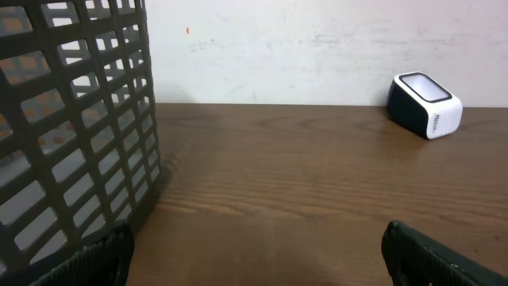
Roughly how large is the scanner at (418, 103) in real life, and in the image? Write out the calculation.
True size ≈ 13.9 cm
Edge pixels: (390, 88), (459, 125)
Size in the image = √((459 - 390)² + (125 - 88)²) = 78 px
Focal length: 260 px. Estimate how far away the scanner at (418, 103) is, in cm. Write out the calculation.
Depth = focal length × true size / size in the image = 260 × 13.9 / 78 = 46.3 cm
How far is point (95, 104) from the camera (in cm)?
20.2
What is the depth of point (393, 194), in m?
0.351
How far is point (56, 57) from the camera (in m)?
0.157
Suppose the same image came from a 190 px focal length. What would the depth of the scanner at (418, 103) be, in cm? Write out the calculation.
Depth = focal length × true size / size in the image = 190 × 13.9 / 78 = 33.9 cm
